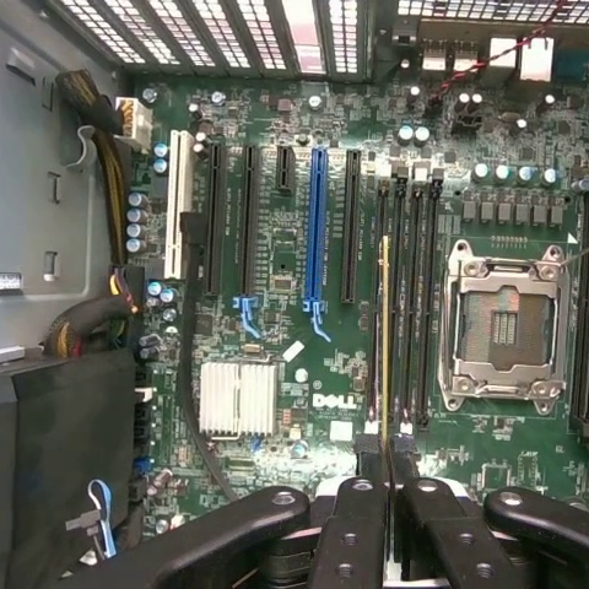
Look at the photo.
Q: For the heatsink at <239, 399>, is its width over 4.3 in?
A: nope
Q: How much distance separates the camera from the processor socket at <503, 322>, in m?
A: 0.291 m
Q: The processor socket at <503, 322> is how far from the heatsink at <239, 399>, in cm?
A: 16.5 cm
